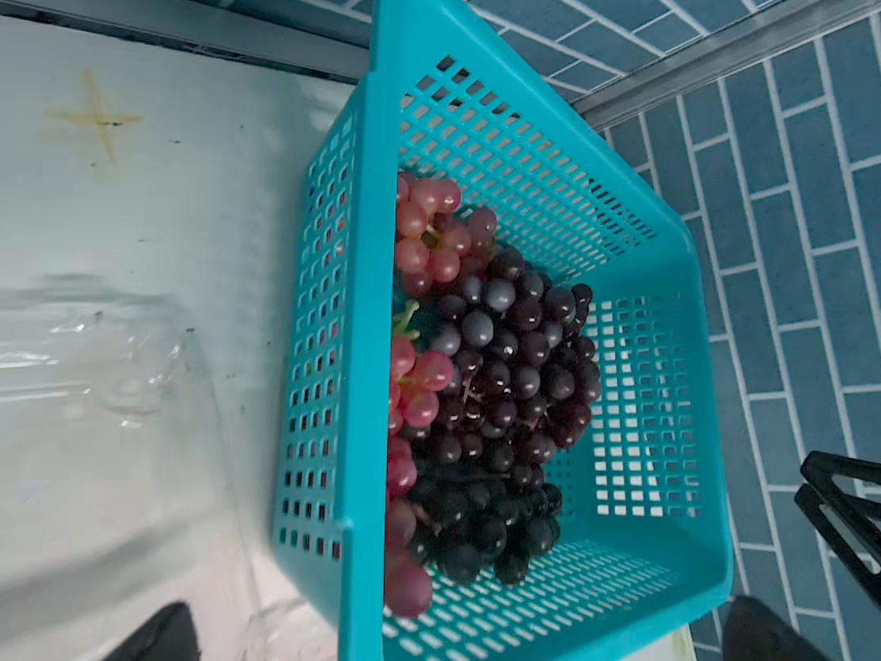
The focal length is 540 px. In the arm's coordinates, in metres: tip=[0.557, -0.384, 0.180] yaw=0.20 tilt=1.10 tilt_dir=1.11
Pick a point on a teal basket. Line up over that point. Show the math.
Teal basket: at (452, 110)
Spot straight below the gripper: (114, 545)
Error right in the picture ~ 0.096 m
Error up in the picture ~ 0.190 m
Picture right, in the arm's axes = (cos(yaw), sin(yaw)) = (cos(0.20), sin(0.20)) = (0.980, 0.199)
Picture up, in the arm's axes = (-sin(yaw), cos(yaw)) = (-0.199, 0.980)
Move = error right * picture right + error up * picture up = 0.096 * (0.980, 0.199) + 0.190 * (-0.199, 0.980) = (0.056, 0.205) m
Goal = tip + move = (0.557, -0.384) + (0.056, 0.205) = (0.613, -0.179) m
Distance to move = sqrt(0.056**2 + 0.205**2) = 0.213 m
Lined up to begin with (within 0.02 m)? 0.213 >= 0.02, so no
